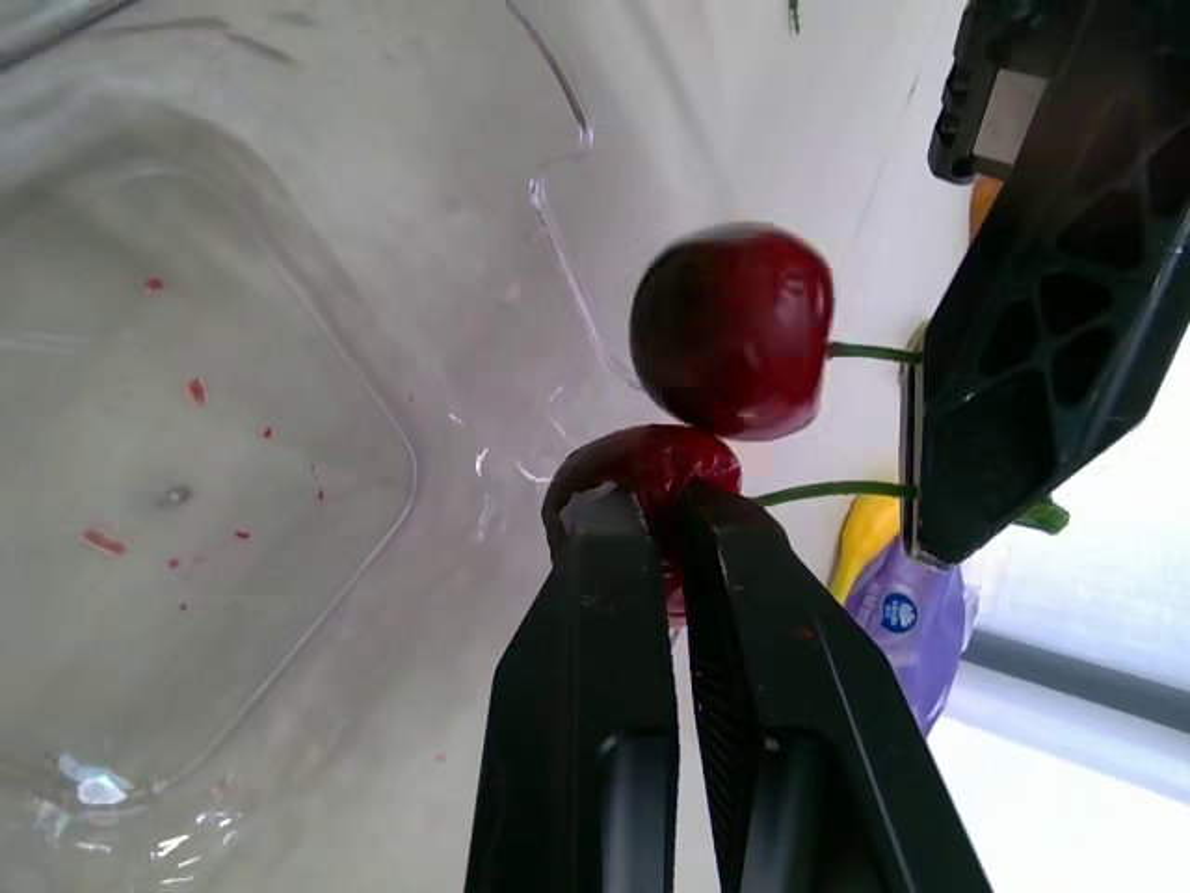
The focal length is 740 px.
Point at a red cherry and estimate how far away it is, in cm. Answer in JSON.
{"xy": [733, 307], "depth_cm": 9.5}
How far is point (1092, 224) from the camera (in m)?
0.088
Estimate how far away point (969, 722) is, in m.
0.731
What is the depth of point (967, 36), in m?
0.113
